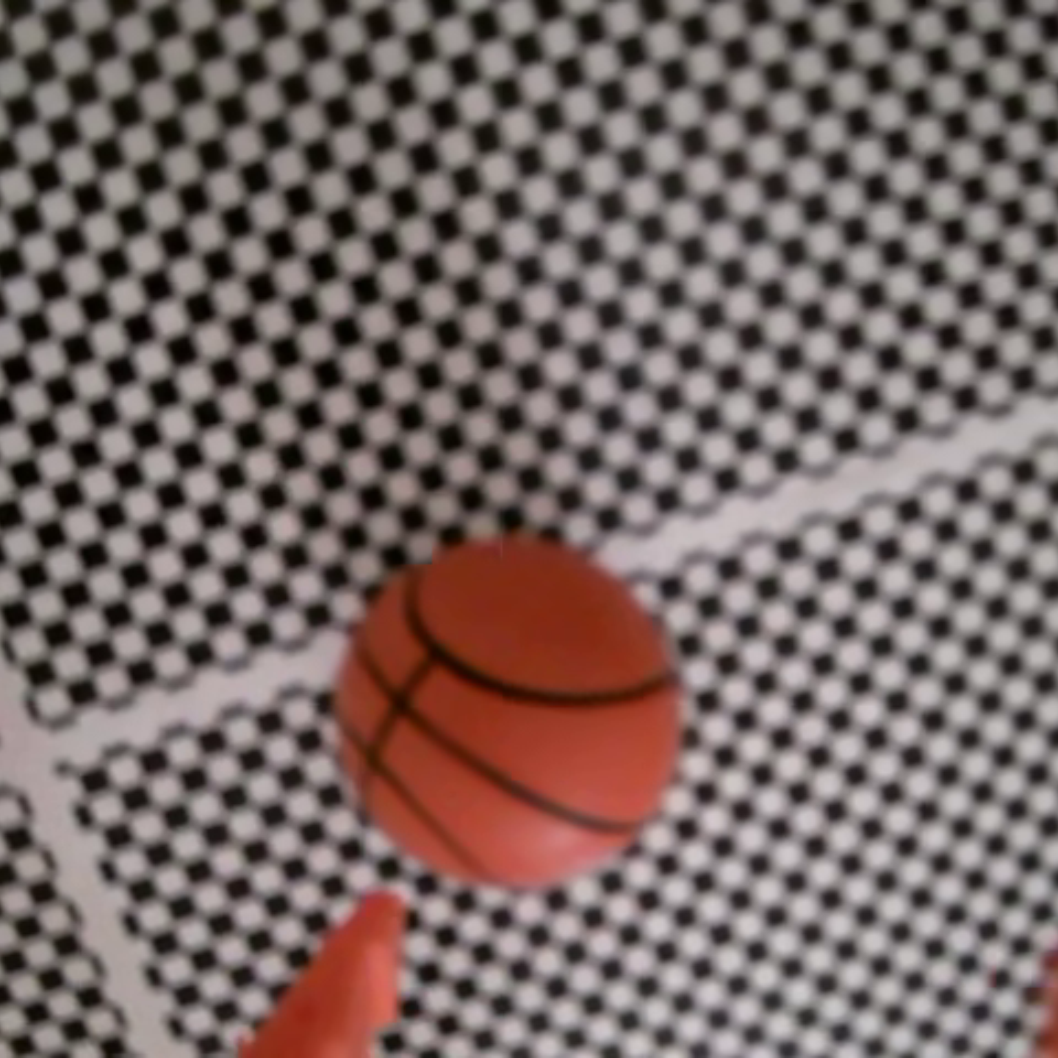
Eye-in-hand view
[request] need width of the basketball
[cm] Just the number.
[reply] 5.3
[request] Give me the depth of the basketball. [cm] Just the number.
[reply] 10.8
